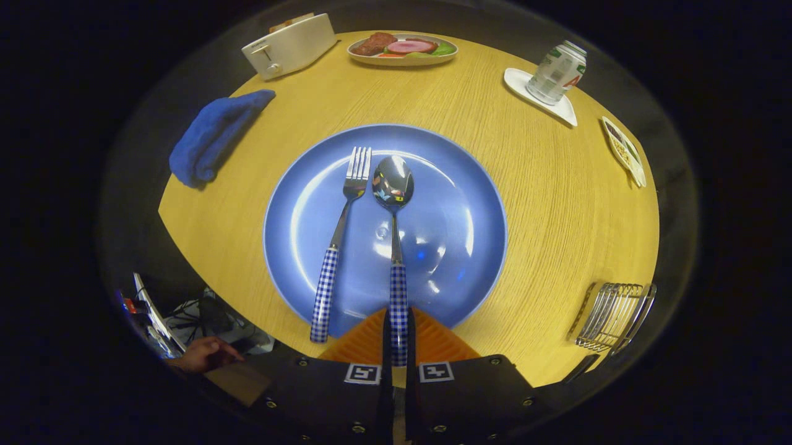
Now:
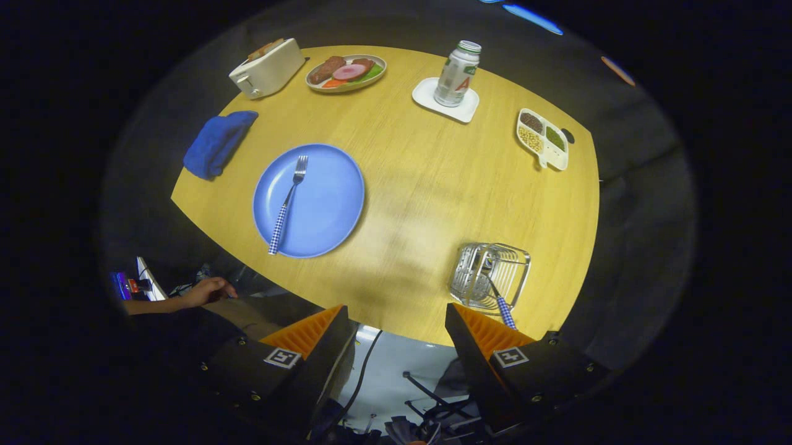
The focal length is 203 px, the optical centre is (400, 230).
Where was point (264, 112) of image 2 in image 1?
[285, 91]
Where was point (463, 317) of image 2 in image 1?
on the gripper
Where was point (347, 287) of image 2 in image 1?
hidden
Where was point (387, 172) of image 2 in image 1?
[513, 185]
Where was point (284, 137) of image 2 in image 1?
[321, 119]
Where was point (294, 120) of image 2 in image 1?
[335, 97]
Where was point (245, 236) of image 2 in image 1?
[258, 285]
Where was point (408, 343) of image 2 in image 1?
hidden
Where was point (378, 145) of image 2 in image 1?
[489, 140]
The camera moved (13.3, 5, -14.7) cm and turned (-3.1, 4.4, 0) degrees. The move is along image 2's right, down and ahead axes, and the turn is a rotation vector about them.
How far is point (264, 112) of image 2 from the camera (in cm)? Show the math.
In image 1: (285, 91)
Lens distortion: too large to triangulate
Depth ≈ 36.0 cm
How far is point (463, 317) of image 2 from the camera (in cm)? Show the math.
In image 1: it moves with the camera, so can't triangulate
Depth ≈ 12.0 cm
